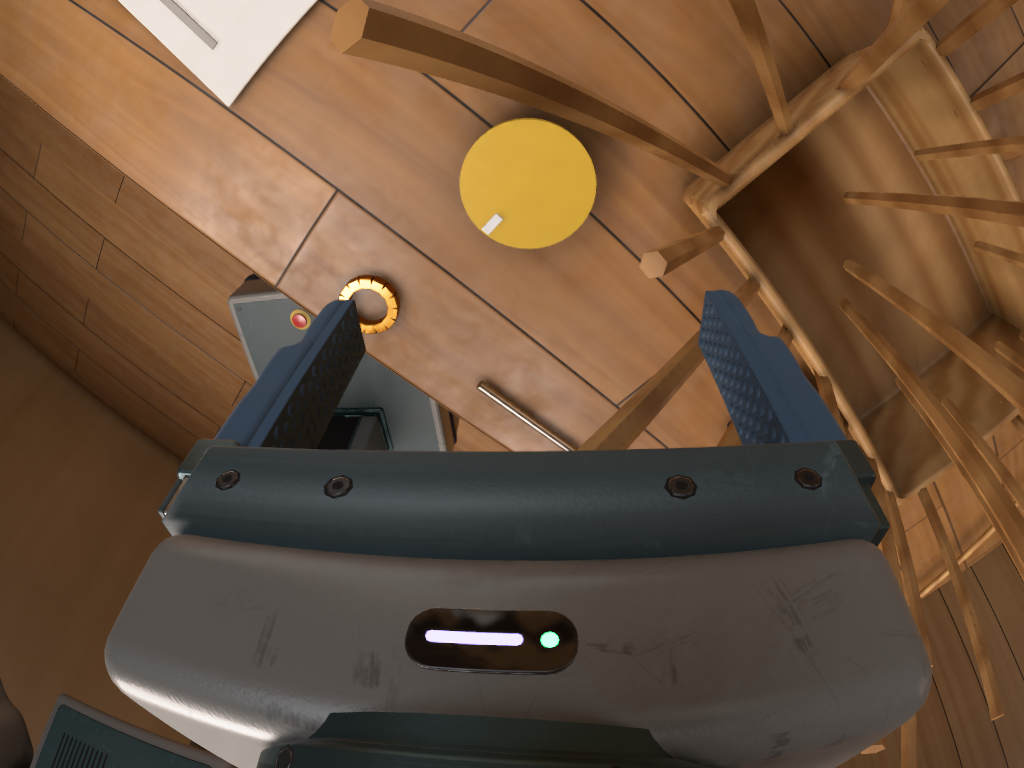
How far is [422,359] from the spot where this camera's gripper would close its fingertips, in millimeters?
340

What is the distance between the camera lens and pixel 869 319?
377 mm

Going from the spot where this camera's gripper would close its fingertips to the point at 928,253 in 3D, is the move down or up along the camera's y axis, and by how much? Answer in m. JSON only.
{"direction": "up", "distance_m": 0.093}

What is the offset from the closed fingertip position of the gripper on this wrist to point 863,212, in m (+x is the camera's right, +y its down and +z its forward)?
(0.284, -0.121, 0.180)

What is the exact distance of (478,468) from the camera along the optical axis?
0.08 meters

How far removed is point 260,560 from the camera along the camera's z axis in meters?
0.06

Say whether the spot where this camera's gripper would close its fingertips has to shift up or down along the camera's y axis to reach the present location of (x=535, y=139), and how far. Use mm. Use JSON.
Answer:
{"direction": "up", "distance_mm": 149}

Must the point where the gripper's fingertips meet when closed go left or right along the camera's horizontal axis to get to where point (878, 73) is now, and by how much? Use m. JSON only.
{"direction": "right", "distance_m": 0.206}

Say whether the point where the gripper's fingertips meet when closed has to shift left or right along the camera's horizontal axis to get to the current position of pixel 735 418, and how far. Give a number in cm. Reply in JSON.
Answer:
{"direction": "right", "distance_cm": 5.4}

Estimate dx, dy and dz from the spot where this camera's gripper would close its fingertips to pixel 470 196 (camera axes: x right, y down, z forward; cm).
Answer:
(-3.5, -11.5, 19.5)

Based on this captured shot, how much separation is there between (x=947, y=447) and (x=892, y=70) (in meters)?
0.26

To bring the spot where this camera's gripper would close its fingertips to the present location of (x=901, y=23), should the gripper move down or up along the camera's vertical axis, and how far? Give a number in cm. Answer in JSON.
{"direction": "up", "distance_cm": 12.4}

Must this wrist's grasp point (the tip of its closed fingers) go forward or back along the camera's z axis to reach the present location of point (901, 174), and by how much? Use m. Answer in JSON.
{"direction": "forward", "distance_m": 0.156}

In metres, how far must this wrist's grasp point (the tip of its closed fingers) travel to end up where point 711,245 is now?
0.13

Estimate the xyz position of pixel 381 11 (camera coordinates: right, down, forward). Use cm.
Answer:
(-2.0, -5.7, 6.3)

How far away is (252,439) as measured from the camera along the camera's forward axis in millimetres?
105

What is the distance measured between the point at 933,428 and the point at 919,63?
232 millimetres

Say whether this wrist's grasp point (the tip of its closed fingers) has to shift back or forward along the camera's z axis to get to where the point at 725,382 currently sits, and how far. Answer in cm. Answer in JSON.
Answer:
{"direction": "back", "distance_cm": 2.7}

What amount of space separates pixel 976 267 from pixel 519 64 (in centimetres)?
47.2

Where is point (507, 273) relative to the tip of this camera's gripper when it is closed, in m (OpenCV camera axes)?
(-0.009, -0.074, 0.273)
